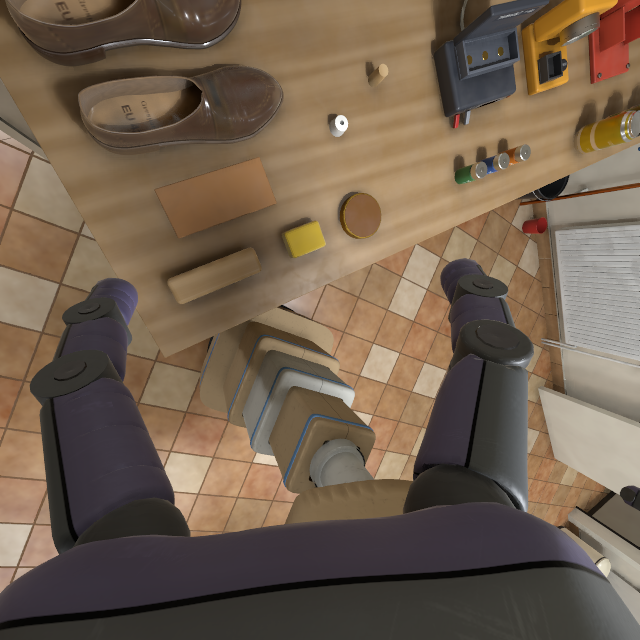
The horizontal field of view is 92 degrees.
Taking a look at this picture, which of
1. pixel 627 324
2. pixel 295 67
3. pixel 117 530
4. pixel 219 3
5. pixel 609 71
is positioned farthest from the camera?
pixel 627 324

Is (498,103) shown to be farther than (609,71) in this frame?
No

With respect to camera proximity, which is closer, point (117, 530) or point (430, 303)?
point (117, 530)

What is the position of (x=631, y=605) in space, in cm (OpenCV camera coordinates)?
(256.0, 234.6, 251.3)

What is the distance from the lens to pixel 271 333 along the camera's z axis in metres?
1.131

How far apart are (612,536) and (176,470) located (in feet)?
12.022

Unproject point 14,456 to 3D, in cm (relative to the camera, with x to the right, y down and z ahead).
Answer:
(-123.8, 55.3, 123.9)

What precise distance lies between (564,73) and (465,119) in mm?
300

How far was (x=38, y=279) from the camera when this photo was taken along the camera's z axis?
45.66 inches

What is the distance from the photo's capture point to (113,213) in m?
0.469

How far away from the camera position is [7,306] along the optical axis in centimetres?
114.2

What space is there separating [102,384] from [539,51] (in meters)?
0.998

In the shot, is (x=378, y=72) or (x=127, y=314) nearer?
(x=127, y=314)

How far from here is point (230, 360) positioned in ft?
4.208

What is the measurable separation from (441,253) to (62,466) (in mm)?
1965

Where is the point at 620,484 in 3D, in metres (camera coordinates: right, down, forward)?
(2.144, 1.174, 2.182)

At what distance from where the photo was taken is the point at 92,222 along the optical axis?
461mm

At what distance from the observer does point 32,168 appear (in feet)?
3.590

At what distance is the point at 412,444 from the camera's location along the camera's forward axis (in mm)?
2027

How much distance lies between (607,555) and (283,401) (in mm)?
3772

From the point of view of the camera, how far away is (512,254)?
2.027 m

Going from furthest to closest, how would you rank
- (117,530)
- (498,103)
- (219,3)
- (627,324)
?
(627,324)
(498,103)
(219,3)
(117,530)

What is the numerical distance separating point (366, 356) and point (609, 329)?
1.470 meters
